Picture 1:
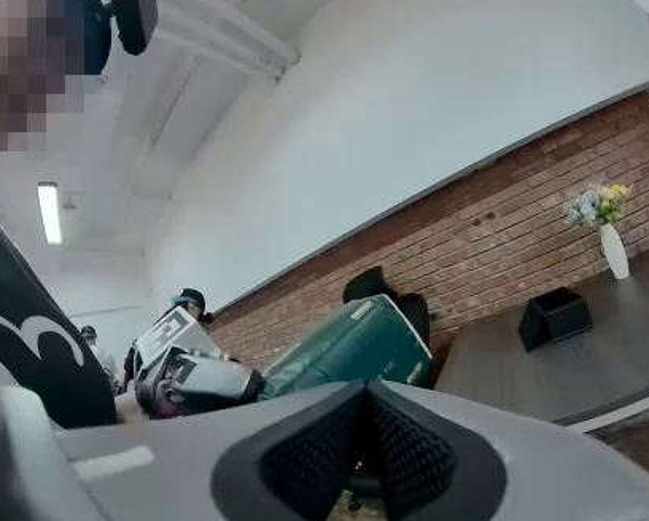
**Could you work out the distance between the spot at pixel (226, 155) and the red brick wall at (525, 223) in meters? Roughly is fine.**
Approx. 2.2 metres

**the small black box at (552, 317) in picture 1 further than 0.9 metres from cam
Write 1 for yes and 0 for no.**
0

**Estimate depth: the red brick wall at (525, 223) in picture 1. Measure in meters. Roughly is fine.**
Approx. 0.8 metres

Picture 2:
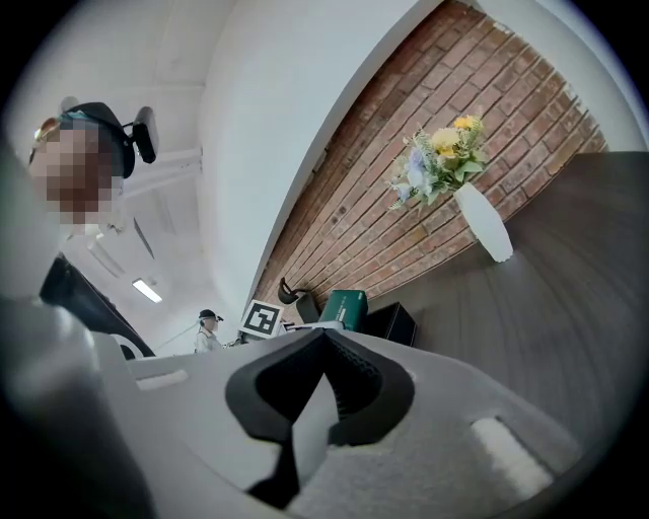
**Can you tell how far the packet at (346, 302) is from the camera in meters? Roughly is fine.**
Approx. 0.3 metres

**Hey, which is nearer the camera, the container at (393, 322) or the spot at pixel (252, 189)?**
The container at (393, 322)

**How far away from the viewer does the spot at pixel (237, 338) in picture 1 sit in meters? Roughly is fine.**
Approx. 2.3 metres

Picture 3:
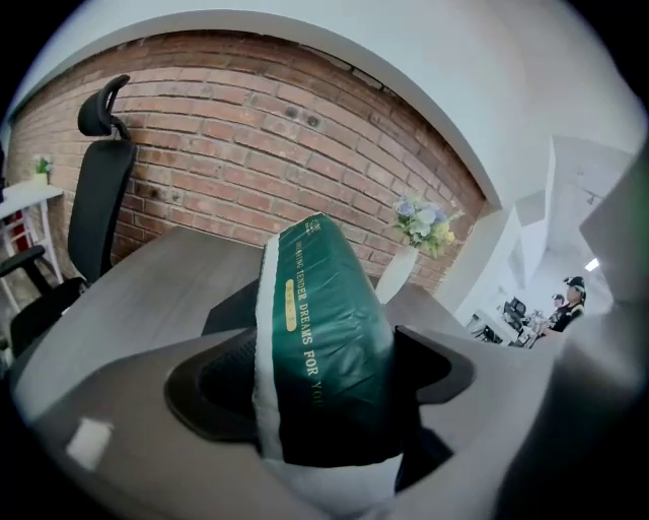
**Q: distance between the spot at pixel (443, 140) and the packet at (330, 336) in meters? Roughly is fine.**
Approx. 0.8 metres

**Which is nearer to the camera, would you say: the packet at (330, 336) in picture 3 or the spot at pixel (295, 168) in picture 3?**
The packet at (330, 336) in picture 3

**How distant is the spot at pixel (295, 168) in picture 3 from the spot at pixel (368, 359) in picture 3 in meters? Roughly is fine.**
Approx. 0.5 metres

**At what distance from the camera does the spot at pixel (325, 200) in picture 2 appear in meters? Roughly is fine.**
Approx. 0.7 metres

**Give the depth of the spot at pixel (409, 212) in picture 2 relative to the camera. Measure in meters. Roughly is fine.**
Approx. 0.5 metres

